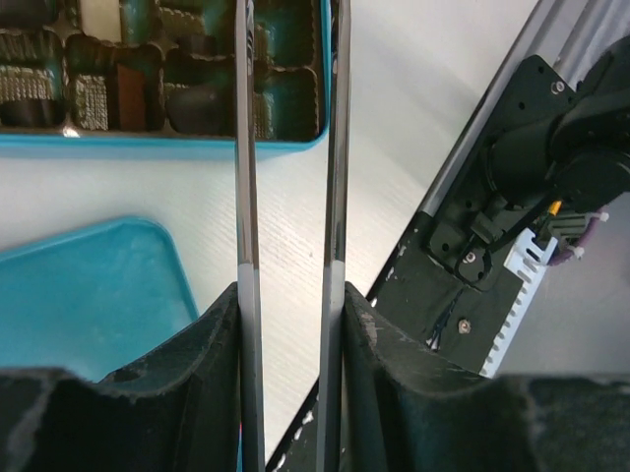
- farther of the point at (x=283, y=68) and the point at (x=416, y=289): The point at (x=416, y=289).
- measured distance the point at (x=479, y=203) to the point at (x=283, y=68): 19.1 cm.
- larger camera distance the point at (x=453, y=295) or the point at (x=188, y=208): The point at (x=453, y=295).
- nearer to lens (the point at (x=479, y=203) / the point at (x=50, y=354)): The point at (x=50, y=354).
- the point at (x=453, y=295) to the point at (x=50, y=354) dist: 27.9 cm.
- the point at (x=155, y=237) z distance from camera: 26.0 cm.
